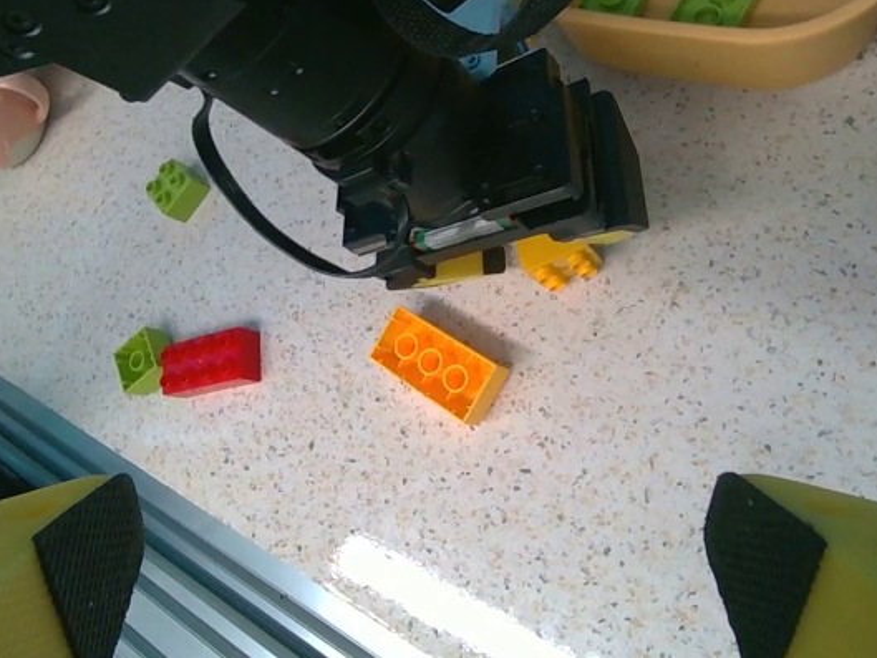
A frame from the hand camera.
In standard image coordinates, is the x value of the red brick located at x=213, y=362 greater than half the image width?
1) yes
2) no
2) no
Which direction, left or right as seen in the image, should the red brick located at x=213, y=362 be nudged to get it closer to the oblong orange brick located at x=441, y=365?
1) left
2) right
2) right
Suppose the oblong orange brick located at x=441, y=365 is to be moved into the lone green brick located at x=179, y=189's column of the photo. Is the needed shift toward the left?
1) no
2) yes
2) yes
